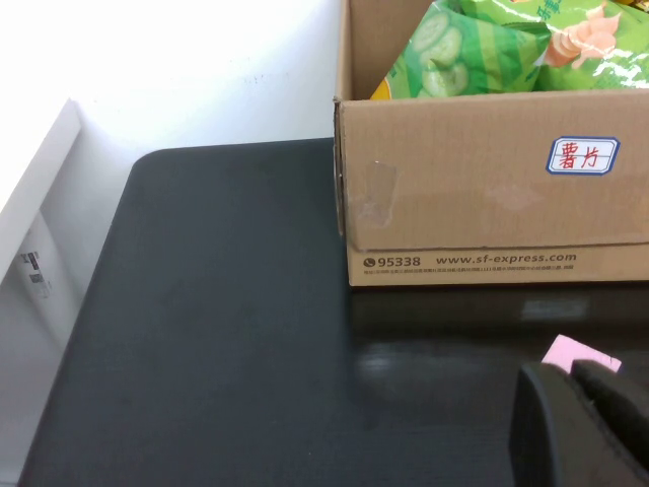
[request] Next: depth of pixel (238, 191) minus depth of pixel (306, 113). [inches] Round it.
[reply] -3
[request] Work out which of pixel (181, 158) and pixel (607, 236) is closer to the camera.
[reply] pixel (607, 236)
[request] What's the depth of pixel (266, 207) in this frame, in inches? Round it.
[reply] 17
